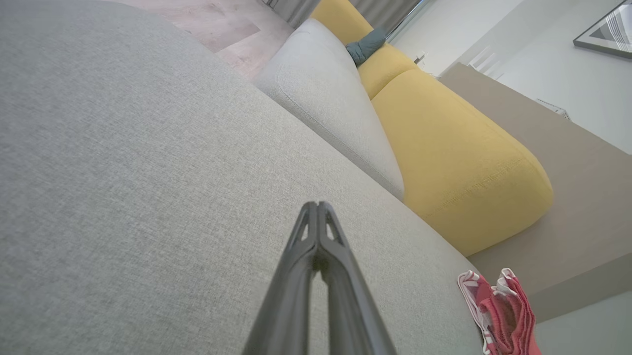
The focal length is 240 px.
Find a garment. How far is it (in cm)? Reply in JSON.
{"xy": [498, 310], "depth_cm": 37.2}
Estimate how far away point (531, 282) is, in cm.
69.6
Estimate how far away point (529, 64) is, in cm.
148.7
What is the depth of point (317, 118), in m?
0.615
